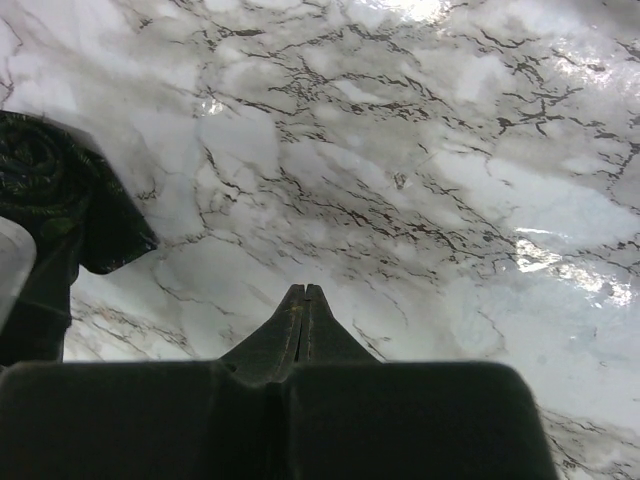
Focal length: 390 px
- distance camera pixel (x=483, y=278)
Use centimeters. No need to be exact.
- 16 cm or so.
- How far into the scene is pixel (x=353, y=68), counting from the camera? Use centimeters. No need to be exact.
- Around 15 cm.
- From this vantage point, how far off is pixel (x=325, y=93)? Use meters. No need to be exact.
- Maybe 0.16 m.
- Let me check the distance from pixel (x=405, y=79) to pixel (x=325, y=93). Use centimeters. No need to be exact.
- Straight line: 3 cm.
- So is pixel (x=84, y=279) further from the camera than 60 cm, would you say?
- no
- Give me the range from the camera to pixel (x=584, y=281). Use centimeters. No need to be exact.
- Pixel (x=584, y=281) sits about 15 cm away.
